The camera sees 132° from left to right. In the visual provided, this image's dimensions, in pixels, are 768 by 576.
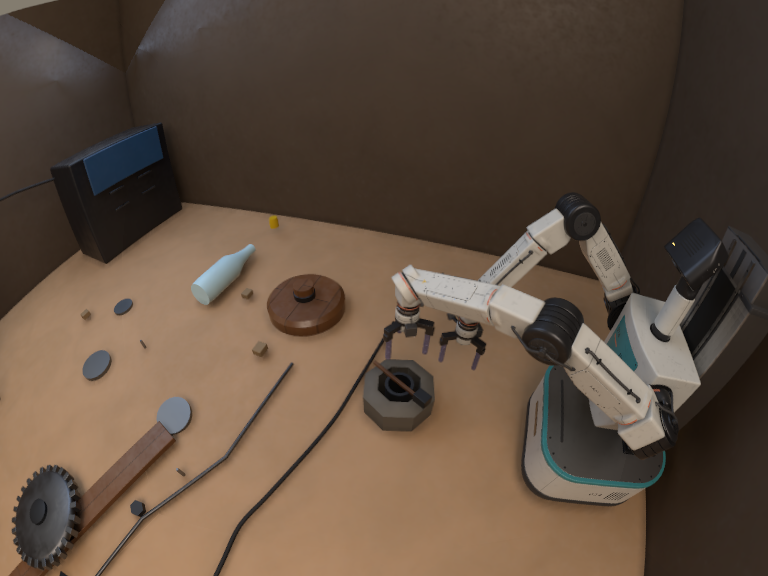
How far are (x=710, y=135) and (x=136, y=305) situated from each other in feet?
10.055

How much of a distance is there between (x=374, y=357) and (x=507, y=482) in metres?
0.755

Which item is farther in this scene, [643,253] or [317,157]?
[317,157]

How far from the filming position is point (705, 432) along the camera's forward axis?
65.6 cm

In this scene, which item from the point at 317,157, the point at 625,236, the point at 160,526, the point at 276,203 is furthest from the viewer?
the point at 276,203

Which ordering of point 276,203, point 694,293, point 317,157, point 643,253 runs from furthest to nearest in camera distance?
point 276,203, point 317,157, point 643,253, point 694,293

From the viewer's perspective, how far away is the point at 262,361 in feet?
4.581

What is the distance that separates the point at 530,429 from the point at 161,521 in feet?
4.453

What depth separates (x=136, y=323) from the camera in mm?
1529

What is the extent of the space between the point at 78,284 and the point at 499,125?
306.8 cm

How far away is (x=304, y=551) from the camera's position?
0.797 meters

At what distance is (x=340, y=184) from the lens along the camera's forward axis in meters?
2.146

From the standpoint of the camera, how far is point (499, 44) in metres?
1.312

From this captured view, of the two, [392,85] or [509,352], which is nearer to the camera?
[509,352]

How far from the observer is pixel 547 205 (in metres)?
1.756

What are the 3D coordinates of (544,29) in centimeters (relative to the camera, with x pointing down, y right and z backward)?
(-128.7, 79.9, -117.6)

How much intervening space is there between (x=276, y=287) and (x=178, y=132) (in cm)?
190.7

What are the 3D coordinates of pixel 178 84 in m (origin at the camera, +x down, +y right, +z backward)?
(-1.643, -1.660, -1.989)

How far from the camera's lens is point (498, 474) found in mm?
1011

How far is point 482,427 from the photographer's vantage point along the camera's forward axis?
1166 mm

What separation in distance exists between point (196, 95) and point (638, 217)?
3.180 metres

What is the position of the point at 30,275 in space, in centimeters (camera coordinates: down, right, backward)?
(-10.6, -299.1, -168.3)

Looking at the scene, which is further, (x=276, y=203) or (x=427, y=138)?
(x=276, y=203)
